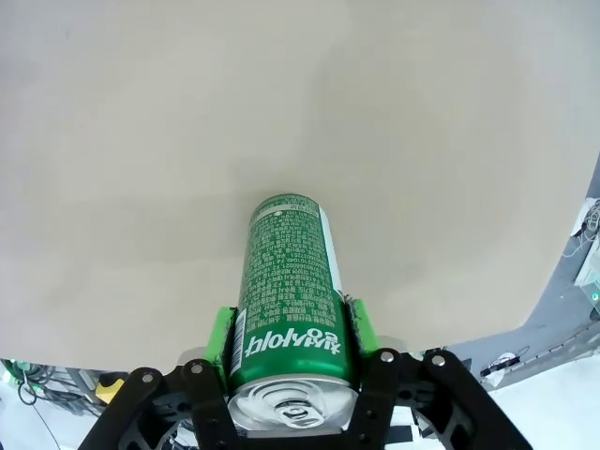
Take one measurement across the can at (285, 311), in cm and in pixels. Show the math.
Actual size: about 4.5 cm
Edges: (239, 311), (343, 311)
Size in the image = 343 - 239 = 104 px
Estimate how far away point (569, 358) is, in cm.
226.0
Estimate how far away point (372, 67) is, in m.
0.17
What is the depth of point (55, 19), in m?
0.13
